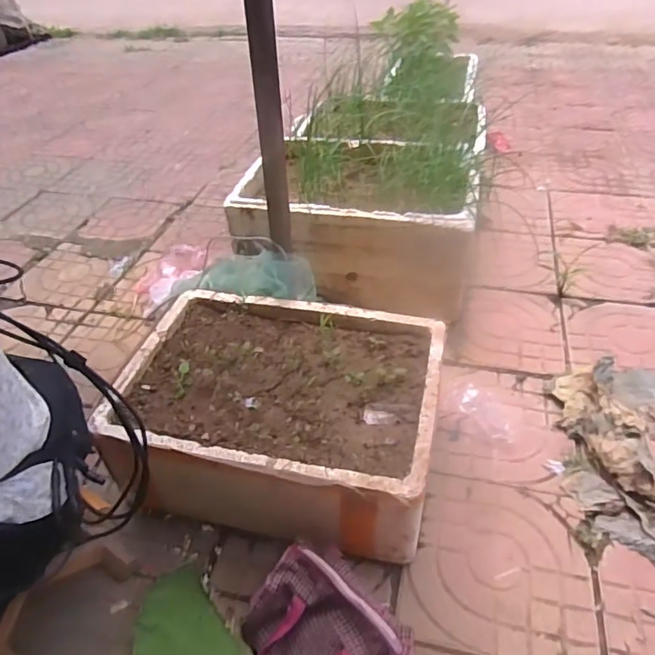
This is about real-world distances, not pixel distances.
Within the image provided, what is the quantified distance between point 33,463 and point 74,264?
1.096 metres

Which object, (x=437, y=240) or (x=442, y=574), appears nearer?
(x=442, y=574)

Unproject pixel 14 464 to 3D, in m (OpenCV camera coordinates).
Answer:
(-0.392, 0.172, 0.667)

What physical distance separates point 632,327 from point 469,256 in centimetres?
46.5

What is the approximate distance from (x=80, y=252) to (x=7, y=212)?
50.9 cm

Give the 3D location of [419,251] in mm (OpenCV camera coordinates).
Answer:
(210, -173, 1215)

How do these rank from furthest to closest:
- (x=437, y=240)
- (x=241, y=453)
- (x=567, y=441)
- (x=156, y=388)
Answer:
(x=437, y=240), (x=567, y=441), (x=156, y=388), (x=241, y=453)

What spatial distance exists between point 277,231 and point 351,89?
912 millimetres

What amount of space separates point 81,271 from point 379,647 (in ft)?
4.506

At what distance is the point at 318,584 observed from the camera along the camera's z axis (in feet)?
2.482

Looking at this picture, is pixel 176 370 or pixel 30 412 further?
pixel 176 370

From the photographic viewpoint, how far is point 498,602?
829 mm

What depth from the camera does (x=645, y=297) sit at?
137.1 cm

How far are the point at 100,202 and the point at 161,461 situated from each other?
135.3 centimetres

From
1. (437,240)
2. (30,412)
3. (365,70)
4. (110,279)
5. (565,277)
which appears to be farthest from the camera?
(365,70)

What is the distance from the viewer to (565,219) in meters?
1.689

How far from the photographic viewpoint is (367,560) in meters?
0.886

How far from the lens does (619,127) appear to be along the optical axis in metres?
2.151

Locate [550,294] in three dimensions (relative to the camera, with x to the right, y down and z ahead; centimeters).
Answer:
(58.8, -8.8, 140.6)

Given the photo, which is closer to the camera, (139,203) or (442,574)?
(442,574)

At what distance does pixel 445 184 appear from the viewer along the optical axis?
1.174 metres

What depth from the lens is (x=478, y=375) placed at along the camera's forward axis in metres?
1.202

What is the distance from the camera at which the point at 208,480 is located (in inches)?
36.82
